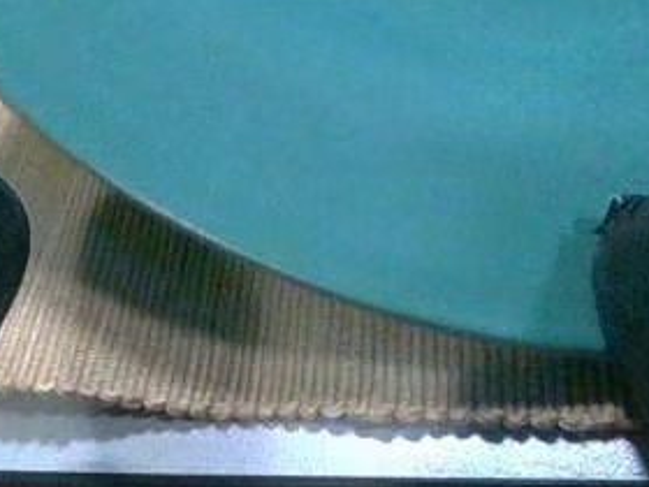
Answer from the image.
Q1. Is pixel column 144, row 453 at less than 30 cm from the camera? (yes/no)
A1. yes

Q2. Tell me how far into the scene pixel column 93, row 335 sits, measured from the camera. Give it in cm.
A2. 12.9

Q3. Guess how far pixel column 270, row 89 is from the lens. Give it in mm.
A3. 116

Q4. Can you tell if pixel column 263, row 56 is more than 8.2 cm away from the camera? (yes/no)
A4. yes

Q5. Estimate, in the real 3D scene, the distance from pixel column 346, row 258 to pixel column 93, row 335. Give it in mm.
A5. 42

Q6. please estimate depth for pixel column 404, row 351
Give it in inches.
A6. 4.7

